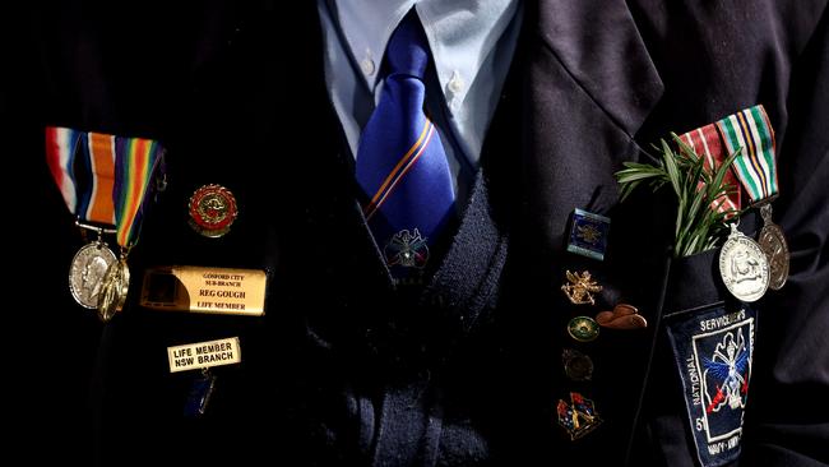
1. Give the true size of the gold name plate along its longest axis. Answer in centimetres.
8.1
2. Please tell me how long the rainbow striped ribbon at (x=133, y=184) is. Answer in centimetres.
7.3
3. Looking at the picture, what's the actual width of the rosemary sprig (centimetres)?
7.1
